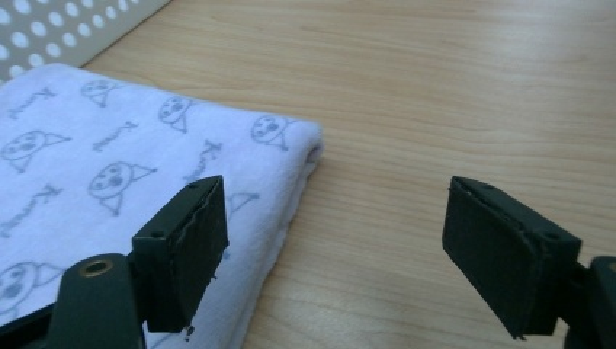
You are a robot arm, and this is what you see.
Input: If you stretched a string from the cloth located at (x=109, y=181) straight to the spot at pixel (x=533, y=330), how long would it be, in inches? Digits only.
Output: 6.3
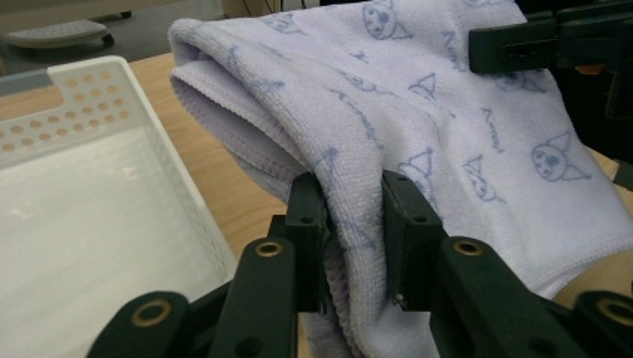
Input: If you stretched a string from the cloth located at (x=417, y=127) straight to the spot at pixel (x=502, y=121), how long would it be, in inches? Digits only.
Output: 3.1
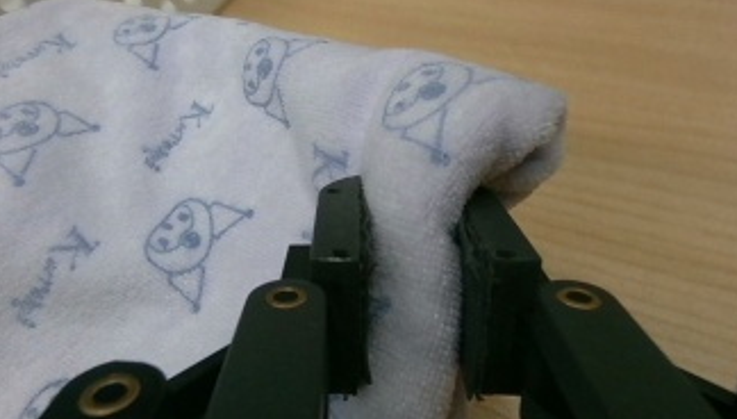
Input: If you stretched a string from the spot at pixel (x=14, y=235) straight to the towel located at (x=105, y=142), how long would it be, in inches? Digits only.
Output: 1.2
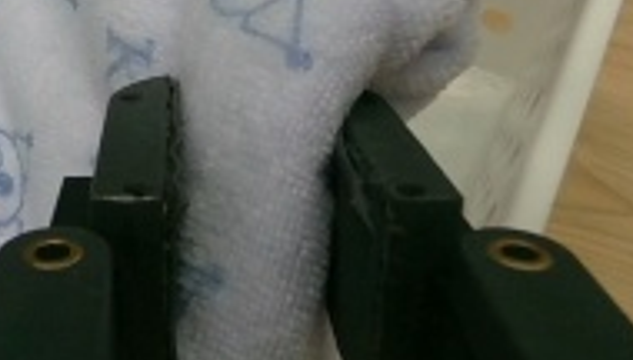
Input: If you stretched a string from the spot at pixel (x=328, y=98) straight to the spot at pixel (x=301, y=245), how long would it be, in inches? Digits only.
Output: 0.7
